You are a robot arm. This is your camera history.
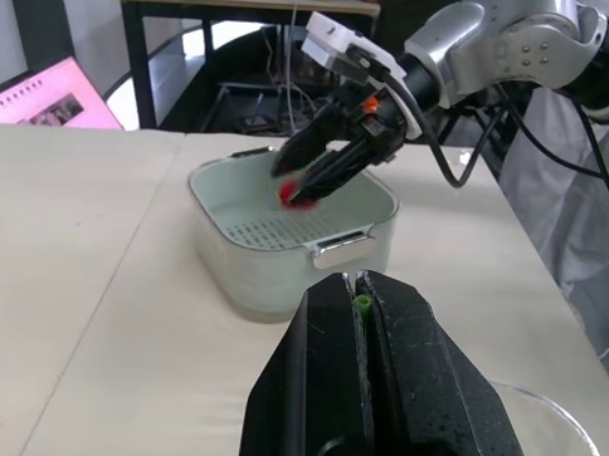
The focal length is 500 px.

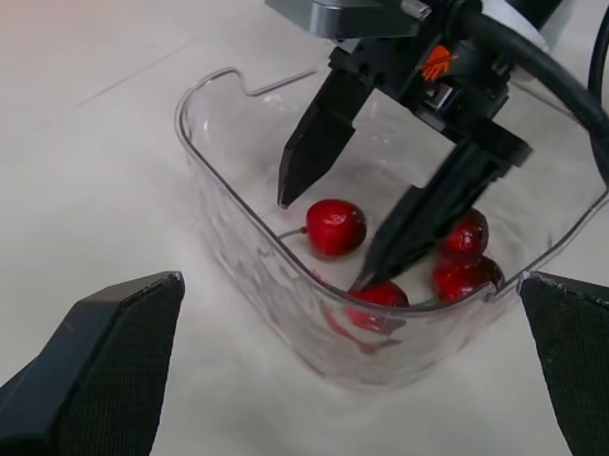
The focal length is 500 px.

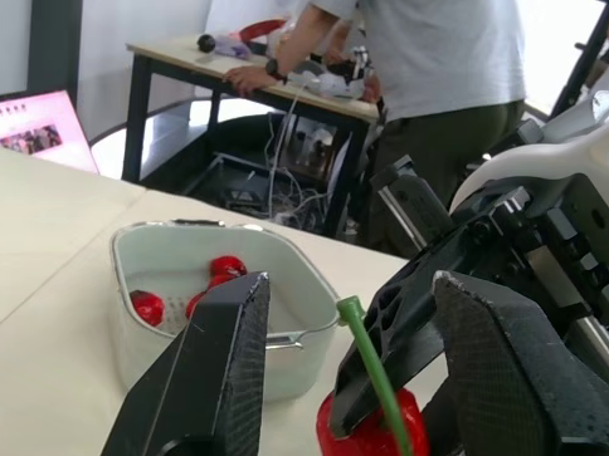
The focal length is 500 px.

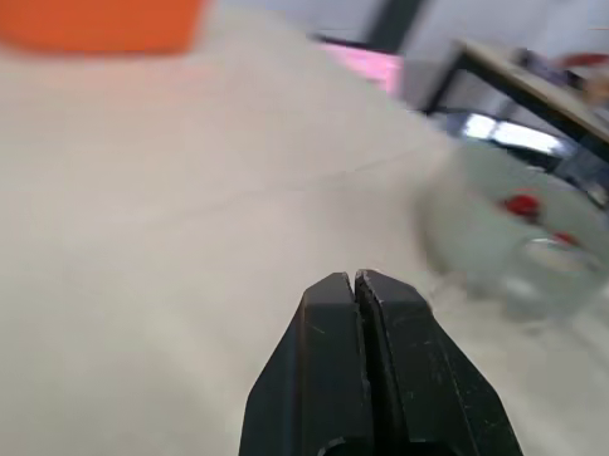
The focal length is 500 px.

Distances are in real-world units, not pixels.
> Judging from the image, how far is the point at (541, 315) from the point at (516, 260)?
6.1 centimetres.
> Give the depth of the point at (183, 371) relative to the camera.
22.1 centimetres.
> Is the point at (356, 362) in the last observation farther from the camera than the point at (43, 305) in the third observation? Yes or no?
No.
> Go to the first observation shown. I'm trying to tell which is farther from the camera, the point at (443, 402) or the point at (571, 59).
The point at (571, 59).
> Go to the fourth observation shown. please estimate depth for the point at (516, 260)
34.8 centimetres.
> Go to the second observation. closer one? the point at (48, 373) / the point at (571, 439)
The point at (48, 373).
